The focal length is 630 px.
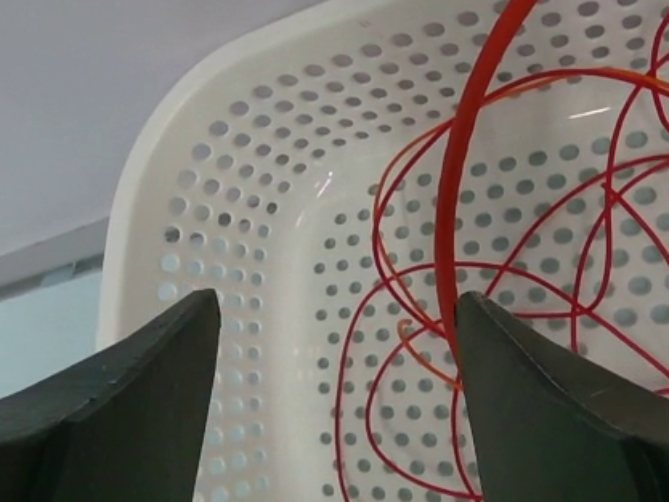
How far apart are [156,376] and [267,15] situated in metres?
0.145

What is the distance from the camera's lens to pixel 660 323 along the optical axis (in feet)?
0.702

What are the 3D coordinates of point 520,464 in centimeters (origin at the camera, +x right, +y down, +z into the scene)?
(2.9, 3.3, 9.6)

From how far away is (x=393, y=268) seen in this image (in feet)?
0.873

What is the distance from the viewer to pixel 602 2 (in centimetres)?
18.8

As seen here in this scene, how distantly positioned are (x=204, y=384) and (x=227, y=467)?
0.462 feet

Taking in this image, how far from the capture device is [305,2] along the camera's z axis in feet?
0.665

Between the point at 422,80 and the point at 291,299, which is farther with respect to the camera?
the point at 291,299

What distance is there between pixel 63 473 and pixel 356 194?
22.0 cm

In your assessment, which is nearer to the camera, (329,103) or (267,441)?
(329,103)

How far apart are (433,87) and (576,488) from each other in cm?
18.6

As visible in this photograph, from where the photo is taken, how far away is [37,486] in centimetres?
6.3

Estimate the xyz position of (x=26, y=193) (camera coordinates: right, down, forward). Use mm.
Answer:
(-160, -30, 326)

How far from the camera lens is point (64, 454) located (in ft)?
0.226

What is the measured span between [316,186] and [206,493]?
0.449ft

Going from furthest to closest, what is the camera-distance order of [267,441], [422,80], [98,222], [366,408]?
1. [98,222]
2. [267,441]
3. [366,408]
4. [422,80]

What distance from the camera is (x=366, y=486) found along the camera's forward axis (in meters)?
0.259

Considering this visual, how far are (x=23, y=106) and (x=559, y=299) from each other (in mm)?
217

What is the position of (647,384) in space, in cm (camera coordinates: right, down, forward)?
(10.7, 4.6, 21.4)

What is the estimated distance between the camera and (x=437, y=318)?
25.3 cm

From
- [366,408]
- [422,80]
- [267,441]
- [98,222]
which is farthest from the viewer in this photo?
[98,222]

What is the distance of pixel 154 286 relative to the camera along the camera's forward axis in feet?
0.804
